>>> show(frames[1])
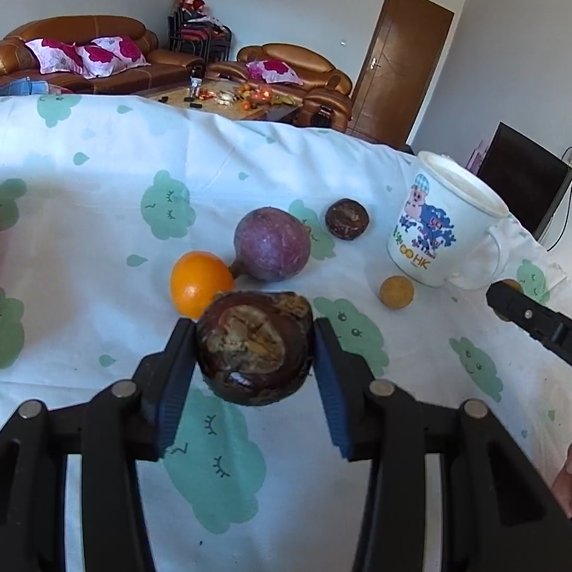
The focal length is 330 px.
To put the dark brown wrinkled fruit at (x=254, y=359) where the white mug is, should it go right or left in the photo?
right

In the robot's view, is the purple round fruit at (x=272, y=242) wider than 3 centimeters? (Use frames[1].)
Yes

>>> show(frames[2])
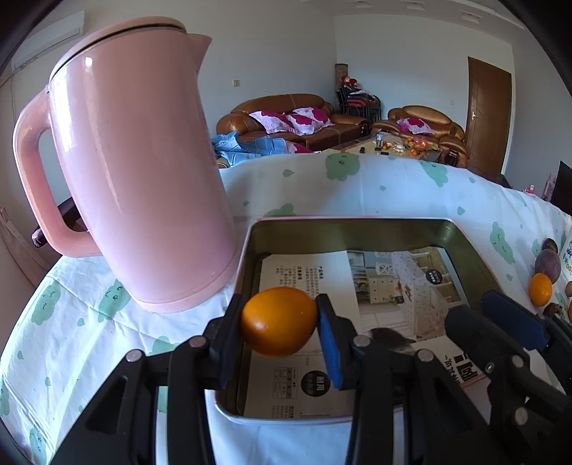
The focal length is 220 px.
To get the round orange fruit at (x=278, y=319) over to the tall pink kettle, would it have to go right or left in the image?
left

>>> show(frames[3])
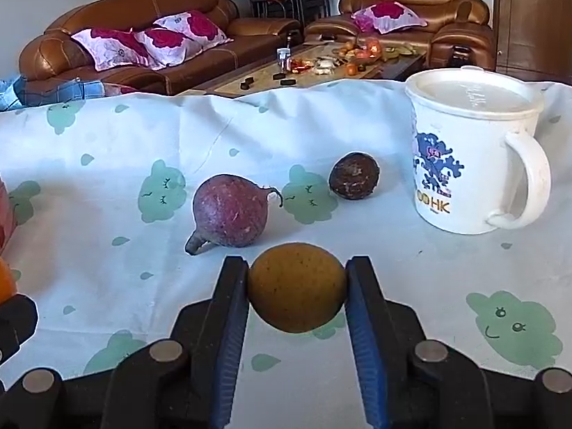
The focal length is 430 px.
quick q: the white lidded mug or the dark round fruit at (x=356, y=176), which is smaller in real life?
dark round fruit

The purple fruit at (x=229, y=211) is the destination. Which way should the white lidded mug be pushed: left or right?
left

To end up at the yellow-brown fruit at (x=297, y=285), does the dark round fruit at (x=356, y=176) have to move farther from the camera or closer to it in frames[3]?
closer

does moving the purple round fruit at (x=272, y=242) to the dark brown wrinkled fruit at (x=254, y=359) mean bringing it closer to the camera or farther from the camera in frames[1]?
closer

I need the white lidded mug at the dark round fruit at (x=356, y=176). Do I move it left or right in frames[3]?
left

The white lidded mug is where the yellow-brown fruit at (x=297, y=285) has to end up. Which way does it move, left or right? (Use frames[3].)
right

